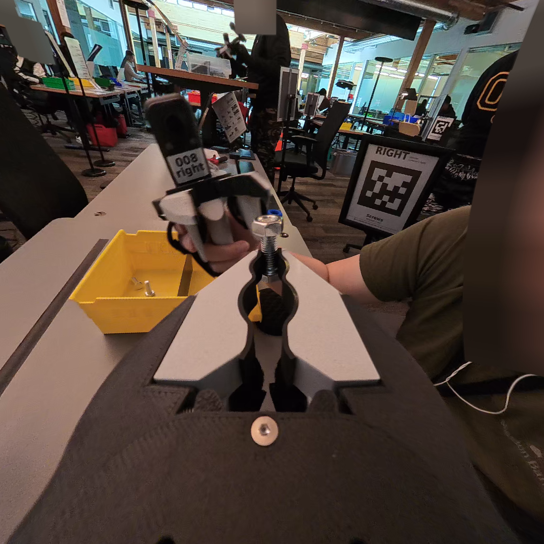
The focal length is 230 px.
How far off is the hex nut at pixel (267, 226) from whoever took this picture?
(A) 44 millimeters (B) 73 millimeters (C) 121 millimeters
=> C
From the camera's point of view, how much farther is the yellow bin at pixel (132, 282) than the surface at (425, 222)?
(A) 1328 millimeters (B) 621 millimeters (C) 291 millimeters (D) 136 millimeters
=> D
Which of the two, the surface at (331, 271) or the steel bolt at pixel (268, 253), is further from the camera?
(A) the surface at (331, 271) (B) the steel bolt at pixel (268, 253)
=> A
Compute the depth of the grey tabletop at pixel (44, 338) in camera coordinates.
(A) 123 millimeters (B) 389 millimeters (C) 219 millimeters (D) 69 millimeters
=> B
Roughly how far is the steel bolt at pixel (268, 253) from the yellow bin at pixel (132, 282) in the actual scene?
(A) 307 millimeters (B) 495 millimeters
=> B
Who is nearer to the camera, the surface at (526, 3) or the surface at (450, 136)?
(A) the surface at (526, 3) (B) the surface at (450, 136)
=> B
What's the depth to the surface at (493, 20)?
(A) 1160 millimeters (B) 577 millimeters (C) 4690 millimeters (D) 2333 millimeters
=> C
